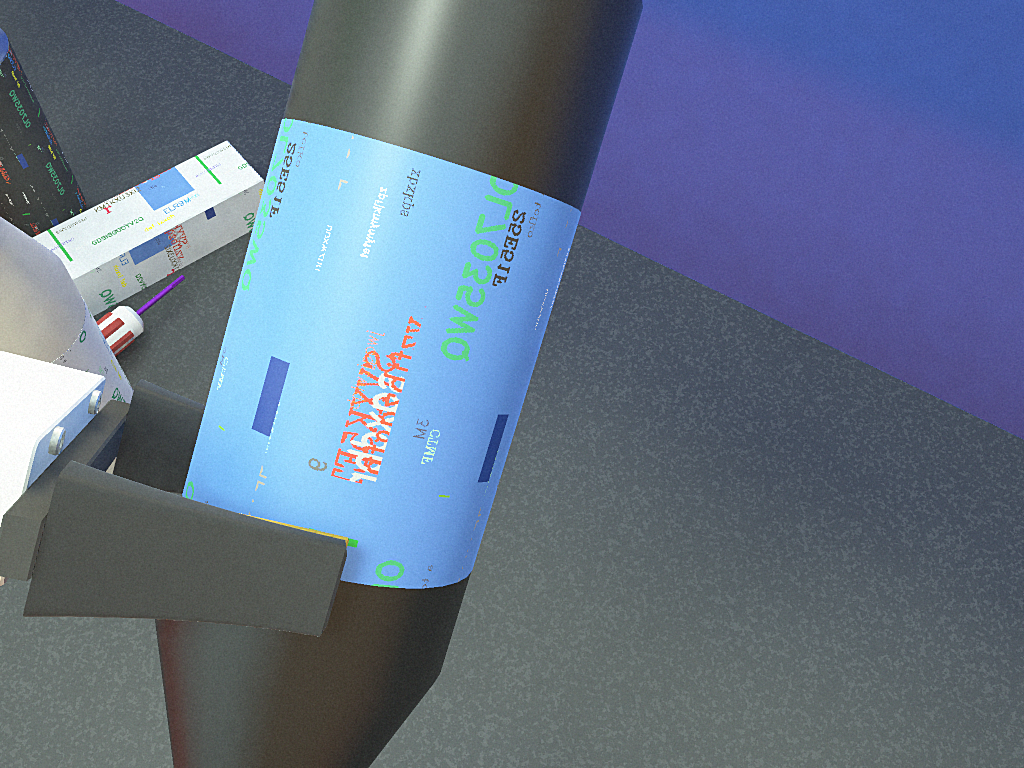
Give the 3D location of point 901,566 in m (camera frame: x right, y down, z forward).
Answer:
(0.205, 0.096, 0.536)

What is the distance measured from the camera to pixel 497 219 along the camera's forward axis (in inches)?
6.90

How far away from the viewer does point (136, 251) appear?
60.3 cm

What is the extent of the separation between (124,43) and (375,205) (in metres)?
0.676

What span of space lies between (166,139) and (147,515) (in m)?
0.598

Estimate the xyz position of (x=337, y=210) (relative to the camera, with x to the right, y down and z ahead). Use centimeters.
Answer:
(-3.0, -2.9, 17.3)

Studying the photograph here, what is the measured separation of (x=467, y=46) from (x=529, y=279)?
4.1 cm

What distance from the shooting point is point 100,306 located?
2.016ft

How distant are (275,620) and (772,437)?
446 mm

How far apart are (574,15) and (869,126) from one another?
20.66 inches

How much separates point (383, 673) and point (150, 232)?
48.1cm

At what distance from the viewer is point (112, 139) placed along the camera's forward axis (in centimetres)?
69.9

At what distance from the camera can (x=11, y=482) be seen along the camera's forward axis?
0.542 feet

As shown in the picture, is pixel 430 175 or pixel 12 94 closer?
pixel 430 175

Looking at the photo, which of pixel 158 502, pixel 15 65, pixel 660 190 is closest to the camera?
pixel 158 502

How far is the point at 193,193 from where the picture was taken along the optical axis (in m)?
0.623

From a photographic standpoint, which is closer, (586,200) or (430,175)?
(430,175)

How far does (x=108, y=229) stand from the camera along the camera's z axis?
607 millimetres

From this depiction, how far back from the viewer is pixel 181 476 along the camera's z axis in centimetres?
23.2

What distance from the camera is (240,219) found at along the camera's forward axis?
642mm

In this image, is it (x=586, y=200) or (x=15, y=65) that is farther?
(x=586, y=200)

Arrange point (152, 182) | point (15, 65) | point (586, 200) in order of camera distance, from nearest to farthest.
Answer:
point (15, 65)
point (152, 182)
point (586, 200)

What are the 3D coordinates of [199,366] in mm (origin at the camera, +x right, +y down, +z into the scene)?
(-183, -10, 598)
